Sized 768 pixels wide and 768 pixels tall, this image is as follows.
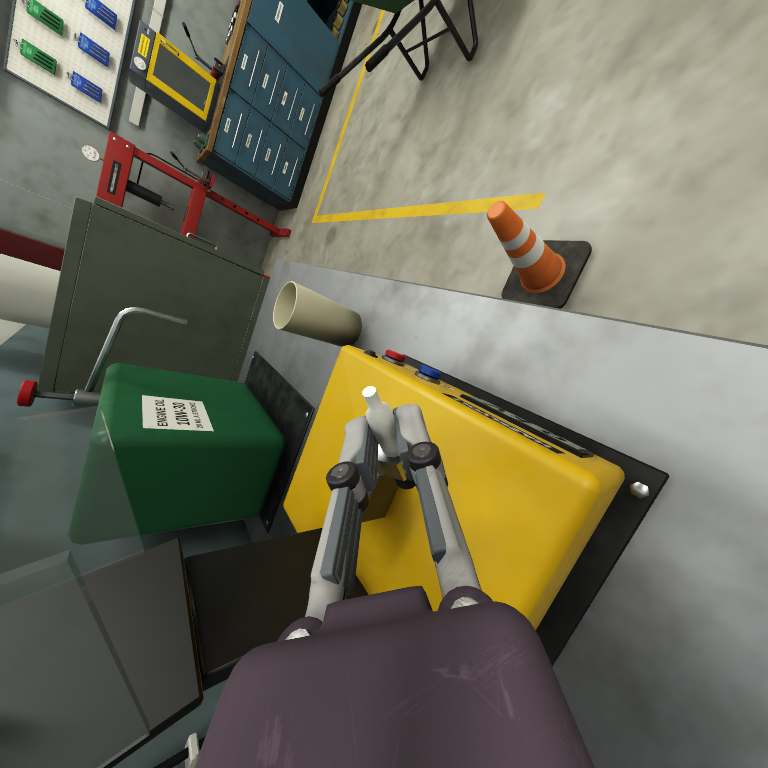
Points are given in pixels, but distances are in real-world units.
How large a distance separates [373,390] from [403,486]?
7.6 centimetres

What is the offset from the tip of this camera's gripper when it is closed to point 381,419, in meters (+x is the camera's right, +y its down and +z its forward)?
(-0.002, -0.011, -0.004)

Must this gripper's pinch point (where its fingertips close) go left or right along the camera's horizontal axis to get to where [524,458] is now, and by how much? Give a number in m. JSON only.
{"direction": "right", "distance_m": 0.082}

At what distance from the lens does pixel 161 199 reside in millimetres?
2641

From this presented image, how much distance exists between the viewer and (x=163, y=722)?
128 mm

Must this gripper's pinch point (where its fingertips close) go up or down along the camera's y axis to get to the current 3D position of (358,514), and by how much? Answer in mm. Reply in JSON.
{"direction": "down", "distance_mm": 19}

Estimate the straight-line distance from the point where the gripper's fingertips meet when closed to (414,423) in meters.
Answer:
0.017

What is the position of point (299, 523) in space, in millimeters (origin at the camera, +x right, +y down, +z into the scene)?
(-95, 157, 321)

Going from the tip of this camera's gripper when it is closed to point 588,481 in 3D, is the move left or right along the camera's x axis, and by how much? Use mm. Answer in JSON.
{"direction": "right", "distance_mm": 104}

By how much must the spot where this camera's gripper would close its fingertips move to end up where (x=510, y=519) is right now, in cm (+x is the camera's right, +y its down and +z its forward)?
(7.3, 5.3, 4.1)

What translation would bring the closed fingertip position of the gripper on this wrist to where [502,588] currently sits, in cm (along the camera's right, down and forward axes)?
(6.7, 9.2, 3.8)

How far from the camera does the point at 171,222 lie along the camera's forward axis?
3.034 metres

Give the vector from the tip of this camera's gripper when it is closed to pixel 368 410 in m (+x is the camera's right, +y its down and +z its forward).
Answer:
(-0.008, -0.015, -0.001)

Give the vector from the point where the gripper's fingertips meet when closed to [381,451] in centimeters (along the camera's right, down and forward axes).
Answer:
(-0.2, 0.9, 2.1)

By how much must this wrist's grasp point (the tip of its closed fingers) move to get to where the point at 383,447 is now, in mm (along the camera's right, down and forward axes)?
(-1, 5, 12)

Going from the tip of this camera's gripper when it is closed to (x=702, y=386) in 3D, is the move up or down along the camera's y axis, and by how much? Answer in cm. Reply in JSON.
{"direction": "up", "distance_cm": 2.4}

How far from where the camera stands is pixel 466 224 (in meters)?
1.500

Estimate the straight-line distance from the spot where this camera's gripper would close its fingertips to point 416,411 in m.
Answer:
0.020
